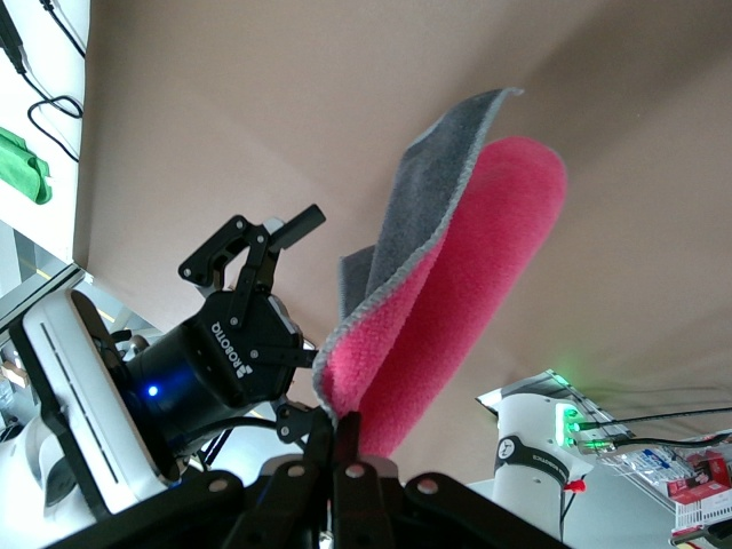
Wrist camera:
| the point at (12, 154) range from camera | 88.8 centimetres |
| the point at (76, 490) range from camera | 26.0 centimetres |
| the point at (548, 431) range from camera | 77.5 centimetres |
